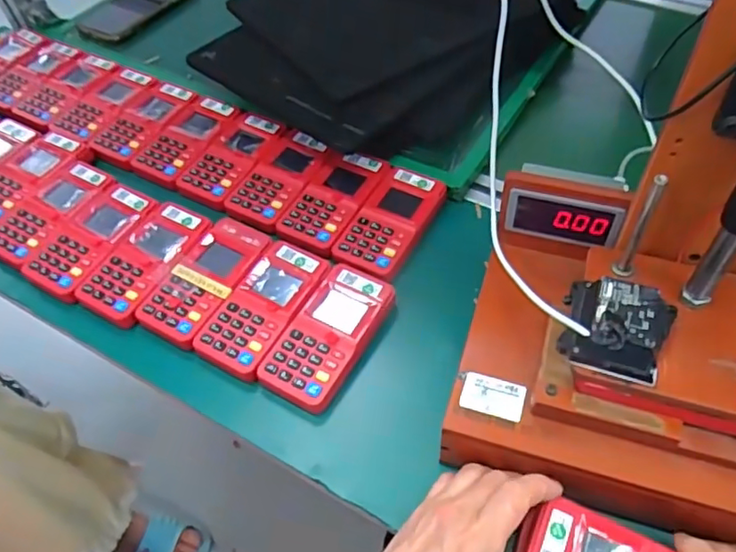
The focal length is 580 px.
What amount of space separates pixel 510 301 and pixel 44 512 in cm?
69.5

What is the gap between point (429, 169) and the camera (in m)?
0.57

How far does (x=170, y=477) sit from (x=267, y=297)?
0.97 meters

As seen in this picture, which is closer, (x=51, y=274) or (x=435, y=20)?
(x=51, y=274)

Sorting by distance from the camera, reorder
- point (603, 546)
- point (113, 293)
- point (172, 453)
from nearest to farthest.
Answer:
point (603, 546)
point (113, 293)
point (172, 453)

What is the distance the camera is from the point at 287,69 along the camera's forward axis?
2.003 ft

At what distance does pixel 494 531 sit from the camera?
1.053 ft

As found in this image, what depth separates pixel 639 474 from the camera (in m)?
0.37

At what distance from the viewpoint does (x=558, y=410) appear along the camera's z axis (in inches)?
13.83

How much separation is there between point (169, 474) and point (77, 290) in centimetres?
90.1

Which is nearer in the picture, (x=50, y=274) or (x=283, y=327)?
(x=283, y=327)

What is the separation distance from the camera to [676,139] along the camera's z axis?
0.32m

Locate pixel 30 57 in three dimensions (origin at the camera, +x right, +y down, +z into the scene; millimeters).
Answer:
(-408, -265, 729)

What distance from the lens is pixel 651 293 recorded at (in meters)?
0.34

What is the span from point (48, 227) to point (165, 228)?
114mm

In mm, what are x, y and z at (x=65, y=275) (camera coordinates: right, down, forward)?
(-264, 0, 524)

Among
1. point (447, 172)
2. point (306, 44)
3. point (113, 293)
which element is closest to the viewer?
point (113, 293)

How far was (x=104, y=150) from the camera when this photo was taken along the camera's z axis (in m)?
0.62

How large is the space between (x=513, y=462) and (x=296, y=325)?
0.20m

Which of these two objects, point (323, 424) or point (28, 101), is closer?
point (323, 424)

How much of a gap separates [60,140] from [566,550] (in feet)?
1.99

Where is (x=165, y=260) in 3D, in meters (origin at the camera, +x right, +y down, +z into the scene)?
(-0.177, -0.014, 0.522)

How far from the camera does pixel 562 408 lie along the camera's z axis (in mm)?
349
